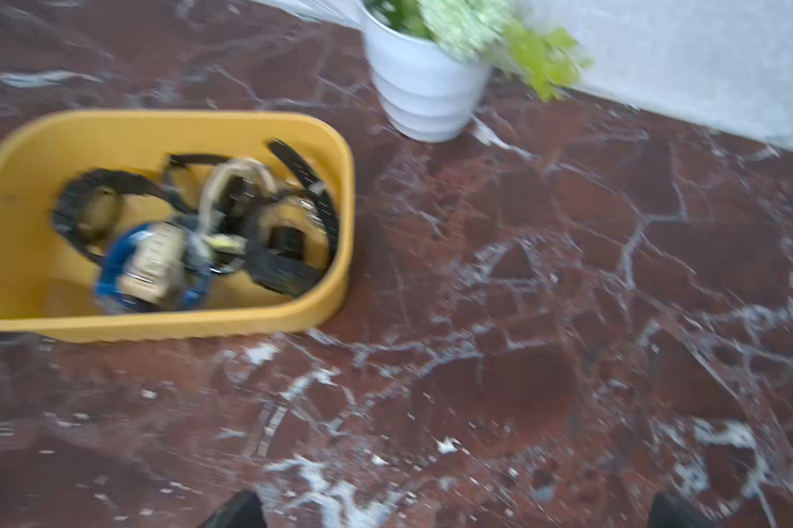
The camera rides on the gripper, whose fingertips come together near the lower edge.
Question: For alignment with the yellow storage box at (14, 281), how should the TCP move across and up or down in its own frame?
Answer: Left 31.1 cm, down 3.3 cm.

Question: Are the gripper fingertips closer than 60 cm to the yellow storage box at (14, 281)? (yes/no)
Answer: Yes.

